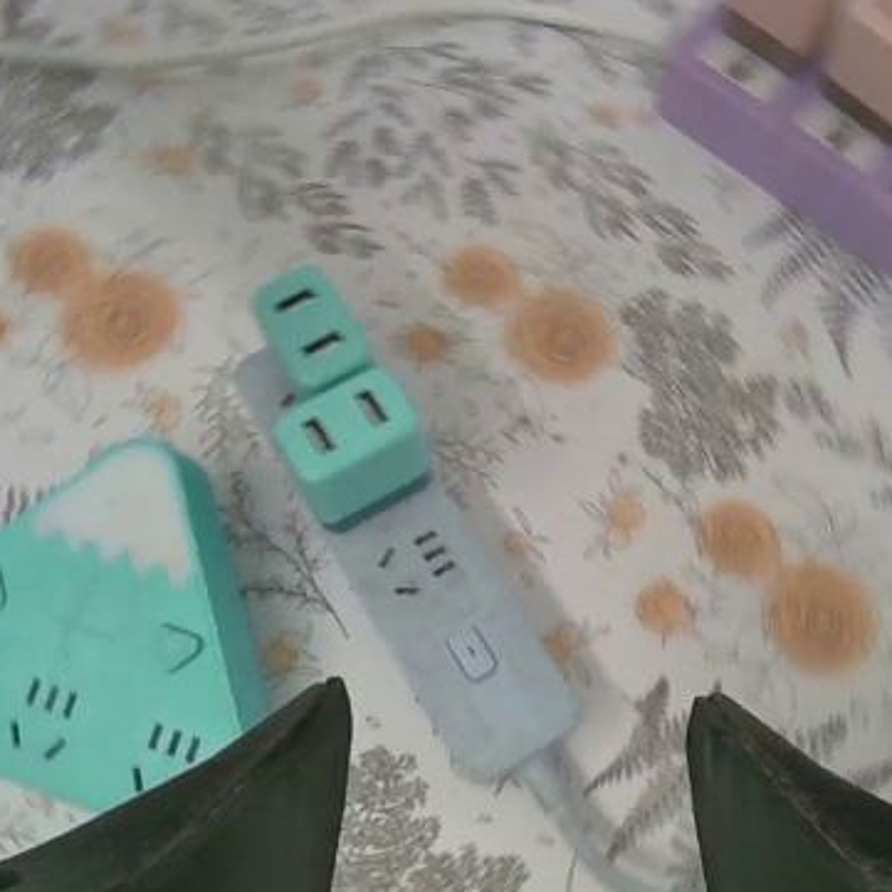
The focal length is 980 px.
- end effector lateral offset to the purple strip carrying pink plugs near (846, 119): Right 12.5 centimetres
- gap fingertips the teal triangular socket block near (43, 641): 21.5 centimetres
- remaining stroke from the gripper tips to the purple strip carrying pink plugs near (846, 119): 30.3 centimetres
